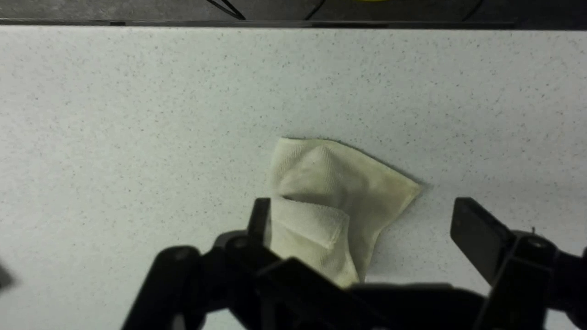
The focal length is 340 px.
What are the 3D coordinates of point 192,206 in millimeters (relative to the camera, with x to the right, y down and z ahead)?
(-113, 44, 371)

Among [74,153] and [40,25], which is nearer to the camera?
[40,25]

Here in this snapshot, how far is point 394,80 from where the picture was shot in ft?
0.959

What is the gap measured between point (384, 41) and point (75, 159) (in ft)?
1.083

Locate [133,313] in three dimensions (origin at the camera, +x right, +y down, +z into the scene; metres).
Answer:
(-0.041, 0.037, 0.085)

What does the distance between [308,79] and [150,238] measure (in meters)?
0.263

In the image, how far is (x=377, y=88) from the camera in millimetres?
297

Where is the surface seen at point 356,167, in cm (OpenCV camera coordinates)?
(5.9, 0.2, 32.3)

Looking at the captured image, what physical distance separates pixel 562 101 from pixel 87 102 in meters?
0.432

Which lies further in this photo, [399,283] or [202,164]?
[399,283]

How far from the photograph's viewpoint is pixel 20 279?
44.3cm

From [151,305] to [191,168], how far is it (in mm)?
273

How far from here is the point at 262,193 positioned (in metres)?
0.354

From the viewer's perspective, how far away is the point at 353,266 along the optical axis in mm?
303

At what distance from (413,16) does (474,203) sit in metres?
1.012

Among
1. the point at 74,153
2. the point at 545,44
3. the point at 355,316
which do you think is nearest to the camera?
the point at 355,316

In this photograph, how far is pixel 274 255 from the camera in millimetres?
107

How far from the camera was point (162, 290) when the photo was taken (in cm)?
9.3

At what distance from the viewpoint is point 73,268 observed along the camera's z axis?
1.402ft

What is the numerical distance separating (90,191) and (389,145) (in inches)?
12.82

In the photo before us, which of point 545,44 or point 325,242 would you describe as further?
point 545,44

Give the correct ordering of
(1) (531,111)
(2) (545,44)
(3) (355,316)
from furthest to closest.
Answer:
(1) (531,111) → (2) (545,44) → (3) (355,316)

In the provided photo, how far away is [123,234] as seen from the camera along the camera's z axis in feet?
1.307
